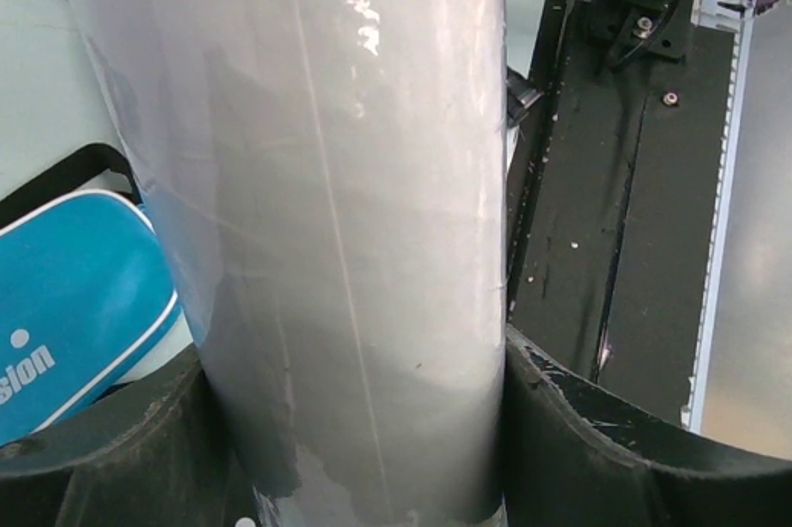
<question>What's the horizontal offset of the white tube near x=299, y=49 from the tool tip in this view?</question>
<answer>left 0.007 metres</answer>
